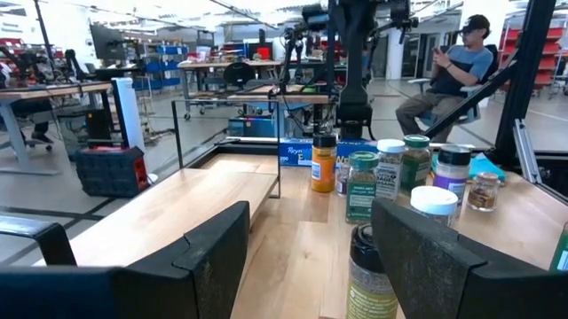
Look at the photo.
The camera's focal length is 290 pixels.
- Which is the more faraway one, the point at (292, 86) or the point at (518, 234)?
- the point at (292, 86)
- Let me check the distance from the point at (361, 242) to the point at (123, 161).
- The distance is about 2.43 meters.
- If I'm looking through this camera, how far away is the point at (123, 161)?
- 2.26 meters from the camera.
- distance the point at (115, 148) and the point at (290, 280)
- I'd say 2.54 meters.
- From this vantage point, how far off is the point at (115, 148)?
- Close to 2.41 meters.
